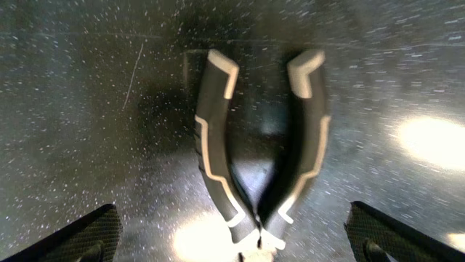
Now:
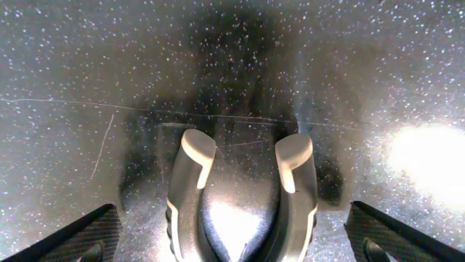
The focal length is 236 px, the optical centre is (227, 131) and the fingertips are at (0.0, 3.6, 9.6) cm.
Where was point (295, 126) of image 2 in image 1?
[304, 47]
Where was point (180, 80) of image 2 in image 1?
[203, 6]
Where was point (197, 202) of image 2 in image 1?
[225, 114]
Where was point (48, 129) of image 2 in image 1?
[83, 62]
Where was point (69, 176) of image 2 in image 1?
[102, 109]
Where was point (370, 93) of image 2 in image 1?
[367, 11]
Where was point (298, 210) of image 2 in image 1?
[312, 115]
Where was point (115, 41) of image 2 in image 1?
out of view
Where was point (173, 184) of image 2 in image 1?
[202, 99]
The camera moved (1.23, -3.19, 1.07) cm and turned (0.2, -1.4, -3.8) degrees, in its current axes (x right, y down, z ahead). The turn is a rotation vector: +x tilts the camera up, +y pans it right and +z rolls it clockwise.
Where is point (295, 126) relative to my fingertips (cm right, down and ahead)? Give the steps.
Match in image 1: (304, 47)
Lens distortion: small
Without the rotation = (304, 47) rotated by (-0.2, 1.4, 3.8) degrees = (316, 53)
Parallax in y = 53 - 126 = -73 px
Pixels from centre = 53 - 131 = -78 px
Depth = (focal length * move down - pixels from centre * move ahead) / parallax = (236 * (-3.19) - (-78) * 1.07) / (-73) = (-752.84 - (-83.46)) / (-73) = -669.38 / (-73) = 9.2 cm
Right of the camera = (x - centre x) * depth / focal length = (295 - 227) * 9.2 / 236 = 2.7 cm
Down from the camera = (y - centre y) * depth / focal length = (126 - 131) * 9.2 / 236 = -0.2 cm
From the fingertips = (right, down, depth) - fingertips = (2.7, -0.2, 9.2) - (0.0, 3.6, 9.6) = (2.7, -3.8, -0.4) cm
Between the fingers? no
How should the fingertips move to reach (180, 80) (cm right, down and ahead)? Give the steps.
Match in image 1: (203, 6)
Lens distortion: small
Without the rotation = (203, 6) rotated by (-0.2, 1.4, 3.8) degrees = (217, 6)
Parallax in y = 6 - 80 = -74 px
Pixels from centre = 6 - 131 = -125 px
Depth = (focal length * move down - pixels from centre * move ahead) / parallax = (236 * (-3.19) - (-125) * 1.07) / (-74) = (-752.84 - (-133.75)) / (-74) = -619.09 / (-74) = 8.4 cm
Right of the camera = (x - centre x) * depth / focal length = (180 - 227) * 8.4 / 236 = -1.7 cm
Down from the camera = (y - centre y) * depth / focal length = (80 - 131) * 8.4 / 236 = -1.8 cm
From the fingertips = (right, down, depth) - fingertips = (-1.7, -1.8, 8.4) - (0.0, 3.6, 9.6) = (-1.7, -5.4, -1.2) cm
Between the fingers? no
